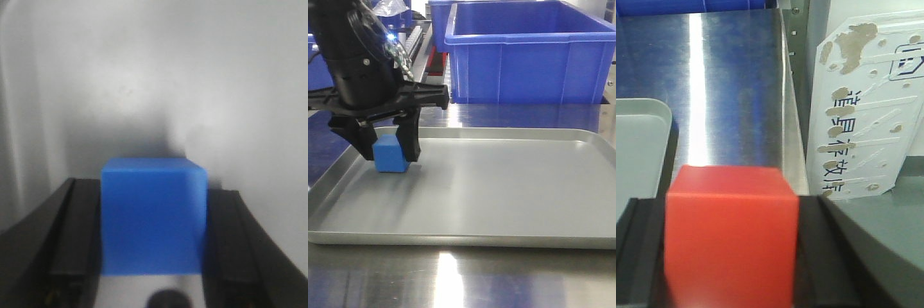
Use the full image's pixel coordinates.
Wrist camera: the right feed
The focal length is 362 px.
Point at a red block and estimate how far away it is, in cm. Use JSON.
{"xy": [731, 235], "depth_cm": 8.6}
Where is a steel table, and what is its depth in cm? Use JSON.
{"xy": [712, 64], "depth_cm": 44.4}
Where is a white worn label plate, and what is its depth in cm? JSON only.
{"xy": [878, 107], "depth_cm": 91.5}
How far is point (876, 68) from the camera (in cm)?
83.3
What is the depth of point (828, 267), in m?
0.083
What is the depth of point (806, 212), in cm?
10.2
